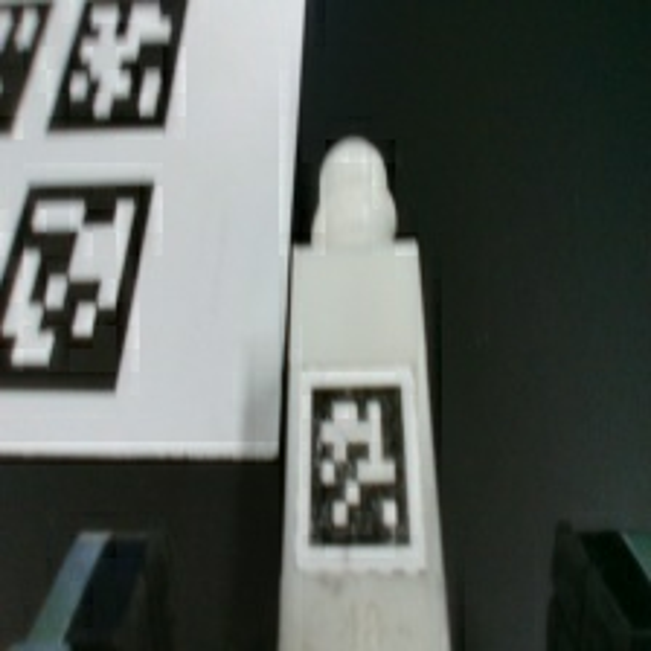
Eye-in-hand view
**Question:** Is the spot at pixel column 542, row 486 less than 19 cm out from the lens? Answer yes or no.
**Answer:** yes

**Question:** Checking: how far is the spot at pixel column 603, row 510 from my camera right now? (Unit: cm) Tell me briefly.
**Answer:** Depth: 11.6 cm.

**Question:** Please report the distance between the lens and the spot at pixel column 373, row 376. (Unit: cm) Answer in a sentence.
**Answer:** That's 9.9 cm.

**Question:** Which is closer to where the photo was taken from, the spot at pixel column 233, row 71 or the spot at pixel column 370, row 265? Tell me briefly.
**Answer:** The spot at pixel column 370, row 265, it seems.

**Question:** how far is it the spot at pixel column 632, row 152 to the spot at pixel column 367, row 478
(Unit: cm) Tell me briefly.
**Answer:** About 12.5 cm, straight-line.

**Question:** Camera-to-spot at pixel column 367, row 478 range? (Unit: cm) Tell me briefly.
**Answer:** Maybe 9.2 cm.

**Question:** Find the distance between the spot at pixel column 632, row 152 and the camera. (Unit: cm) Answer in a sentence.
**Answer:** That's 15.6 cm.

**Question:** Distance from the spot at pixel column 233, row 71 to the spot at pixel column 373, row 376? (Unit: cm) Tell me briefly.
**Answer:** About 11.2 cm, straight-line.

